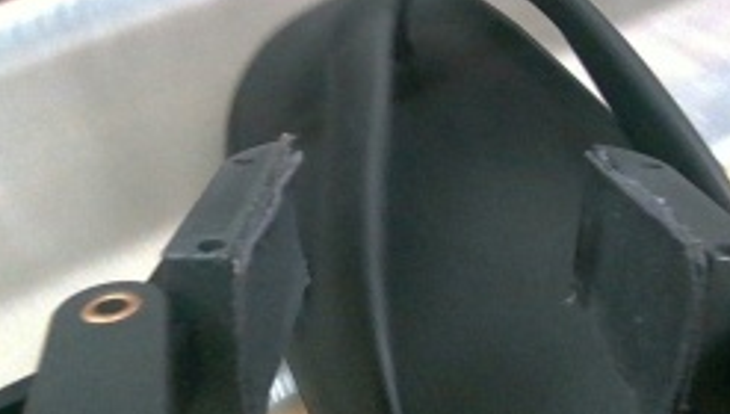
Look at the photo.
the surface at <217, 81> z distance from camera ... 27.2 centimetres.
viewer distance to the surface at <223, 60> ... 28.1 centimetres.
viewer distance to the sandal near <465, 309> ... 18.4 centimetres.
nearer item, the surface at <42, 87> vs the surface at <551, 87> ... The surface at <551, 87>.
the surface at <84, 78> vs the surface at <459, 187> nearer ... The surface at <459, 187>.
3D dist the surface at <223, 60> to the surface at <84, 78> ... 6.6 centimetres.
